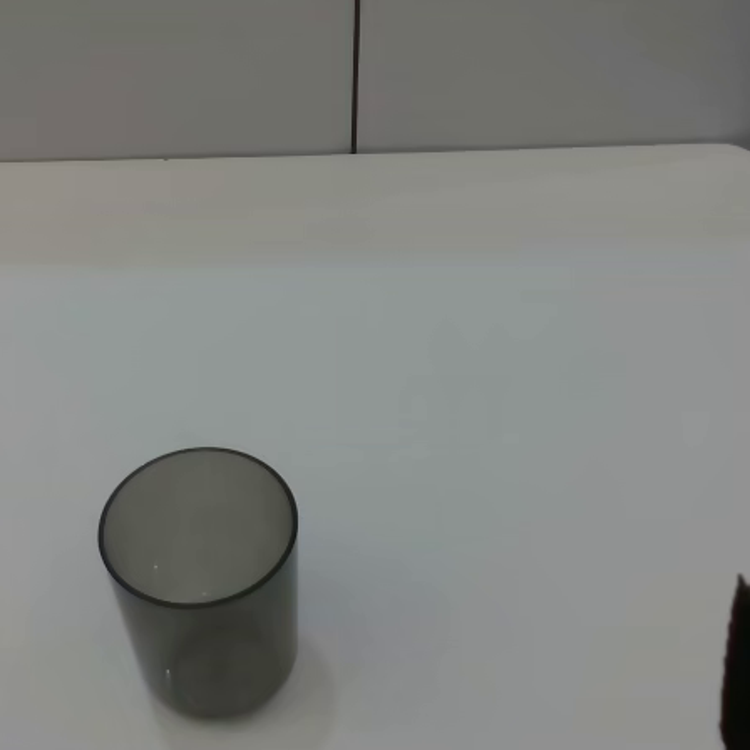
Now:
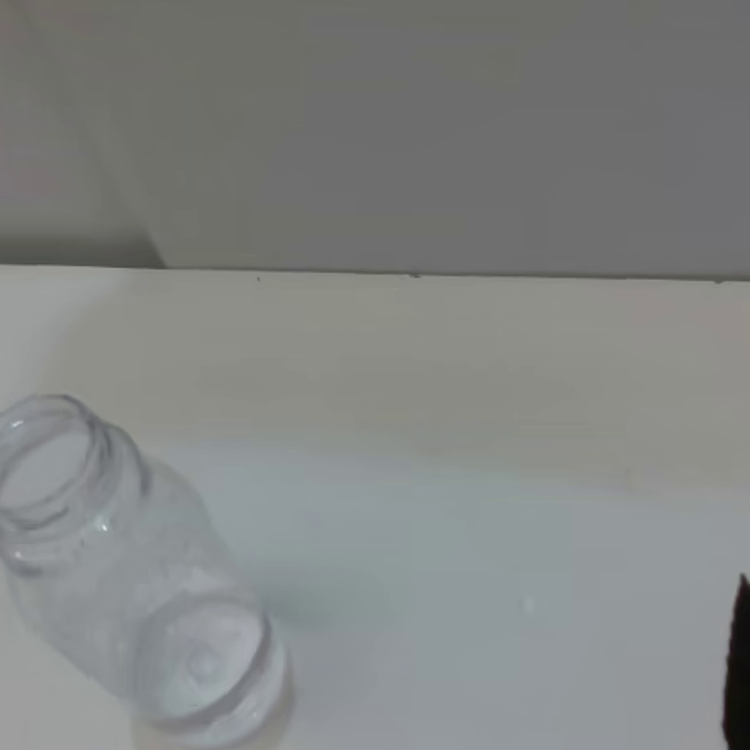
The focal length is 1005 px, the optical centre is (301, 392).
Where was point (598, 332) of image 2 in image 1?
[58, 194]
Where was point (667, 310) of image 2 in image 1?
[102, 179]
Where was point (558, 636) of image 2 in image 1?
[27, 345]
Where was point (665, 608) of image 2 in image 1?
[95, 321]
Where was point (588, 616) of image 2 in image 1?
[47, 333]
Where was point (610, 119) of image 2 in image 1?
[33, 36]
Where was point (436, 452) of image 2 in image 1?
out of view
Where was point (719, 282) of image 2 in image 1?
[134, 162]
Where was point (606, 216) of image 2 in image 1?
[52, 116]
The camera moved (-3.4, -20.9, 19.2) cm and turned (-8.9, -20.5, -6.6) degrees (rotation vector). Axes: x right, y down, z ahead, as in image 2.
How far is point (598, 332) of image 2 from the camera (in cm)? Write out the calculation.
Match in image 1: (58, 194)
Lens distortion: small
Corrected for the turn = (58, 194) rotated by (8.9, 20.5, 6.6) degrees = (454, 22)
Disparity in y = 22 − 332 = -310 px
Pixels from centre = 22 − 392 = -370 px
Depth = (focal length × move down − pixels from centre × move ahead) / disparity = (1005 × (-20.9) − (-370) × 19.2) / (-310) = (-21004.5 − (-7104)) / (-310) = -13900.5 / (-310) = 44.8 cm
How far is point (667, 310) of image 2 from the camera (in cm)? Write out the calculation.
Match in image 1: (102, 179)
Lens distortion: small
Corrected for the turn = (102, 179) rotated by (8.9, 20.5, 6.6) degrees = (501, 7)
Disparity in y = 7 − 310 = -303 px
Pixels from centre = 7 − 392 = -385 px
Depth = (focal length × move down − pixels from centre × move ahead) / disparity = (1005 × (-20.9) − (-385) × 19.2) / (-303) = (-21004.5 − (-7392)) / (-303) = -13612.5 / (-303) = 44.9 cm
